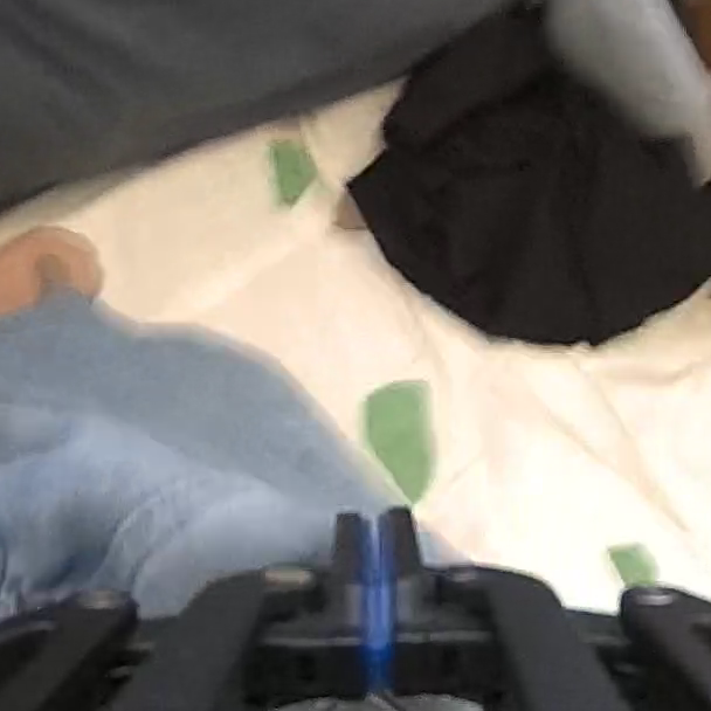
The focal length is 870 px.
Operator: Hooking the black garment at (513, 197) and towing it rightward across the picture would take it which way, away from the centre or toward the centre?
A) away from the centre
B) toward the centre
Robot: A)
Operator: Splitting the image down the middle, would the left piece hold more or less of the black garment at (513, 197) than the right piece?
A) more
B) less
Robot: B)
